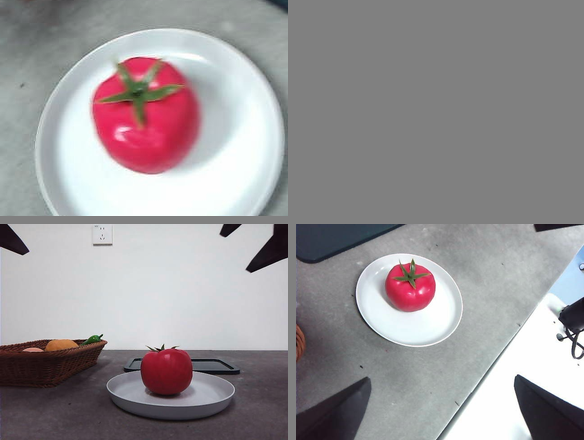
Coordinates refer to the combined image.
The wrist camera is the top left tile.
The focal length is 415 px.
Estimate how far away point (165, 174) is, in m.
0.32
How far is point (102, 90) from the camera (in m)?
0.30
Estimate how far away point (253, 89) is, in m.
0.31
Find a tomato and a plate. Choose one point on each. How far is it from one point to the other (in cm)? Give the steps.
Tomato: pixel (146, 115), depth: about 27.7 cm
Plate: pixel (227, 197), depth: about 29.7 cm
Difference in the image plane: about 8.3 cm
Depth difference = 29.7 - 27.7 = 2.0 cm
Total distance = sqrt(difference in the image plane^2 + depth difference^2) = sqrt(8.3^2 + 2.0^2) = 8.5 cm
